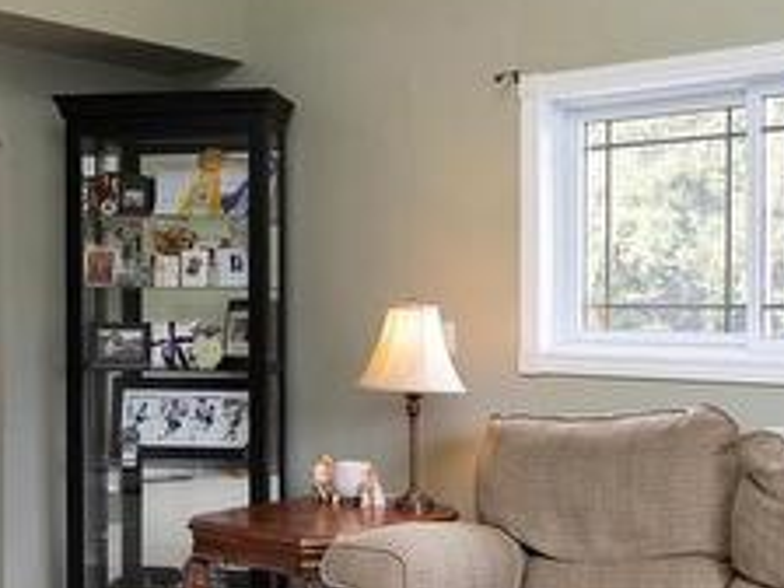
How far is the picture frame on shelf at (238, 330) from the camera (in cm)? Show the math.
Edge pixels: (237, 298), (236, 361)
Actual size ≈ 23.1 cm
Size in the image = √((237 - 236)² + (361 - 298)²) = 63 px
Focal length ≈ 1240 px
Depth = focal length × actual size / size in the image = 1240 × 23.1 / 63 = 454.7 cm
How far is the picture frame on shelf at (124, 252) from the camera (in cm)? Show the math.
Edge pixels: (124, 216), (131, 287)
Actual size ≈ 26.2 cm
Size in the image = √((131 - 124)² + (287 - 216)²) = 71 px
Depth = focal length × actual size / size in the image = 1240 × 26.2 / 71 = 457.6 cm
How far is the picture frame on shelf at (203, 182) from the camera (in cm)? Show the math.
Edge pixels: (148, 174), (248, 163)
Actual size ≈ 37.0 cm
Size in the image = √((248 - 148)² + (174 - 163)²) = 101 px
Depth = focal length × actual size / size in the image = 1240 × 37.0 / 101 = 454.3 cm
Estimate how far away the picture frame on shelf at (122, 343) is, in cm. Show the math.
Edge pixels: (94, 346), (149, 346)
Actual size ≈ 20.2 cm
Size in the image = 149 - 94 = 55 px
Depth = focal length × actual size / size in the image = 1240 × 20.2 / 55 = 455.4 cm
